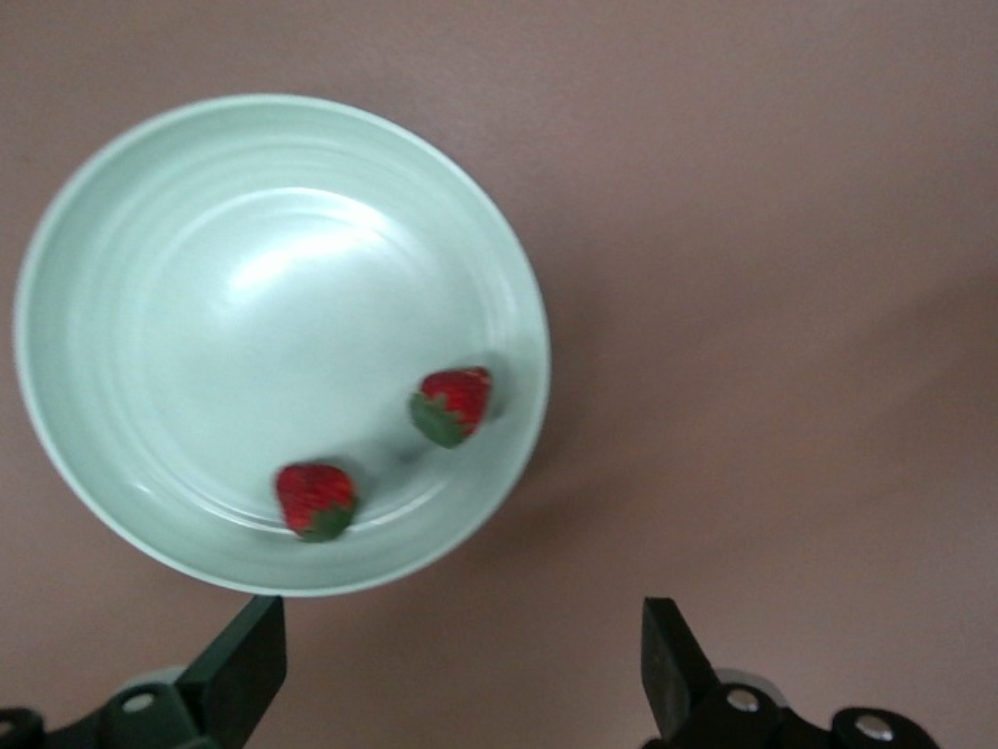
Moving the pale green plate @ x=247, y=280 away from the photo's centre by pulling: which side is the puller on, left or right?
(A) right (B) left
(B) left
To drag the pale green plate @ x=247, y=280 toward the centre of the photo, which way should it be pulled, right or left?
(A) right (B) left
(A) right
